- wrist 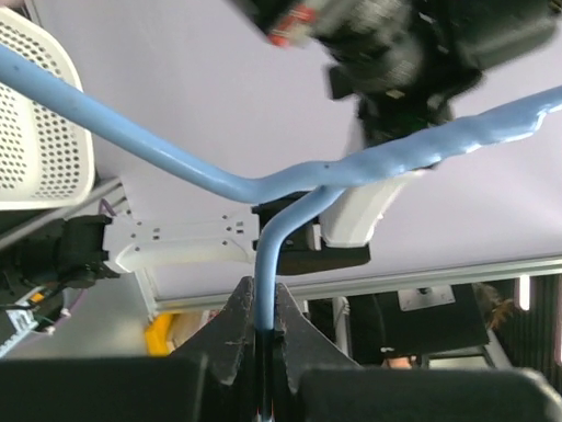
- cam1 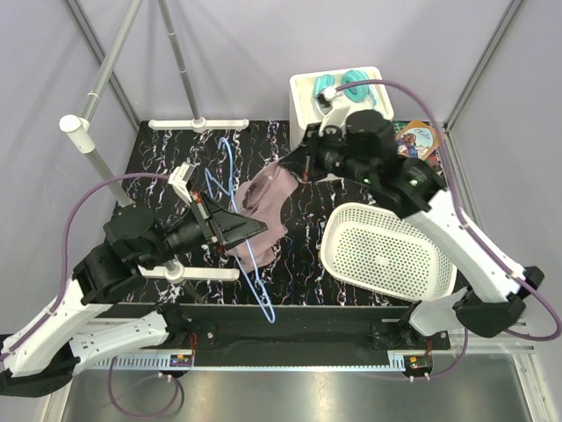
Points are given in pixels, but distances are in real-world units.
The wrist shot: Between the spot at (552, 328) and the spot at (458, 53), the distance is 3519 millimeters.
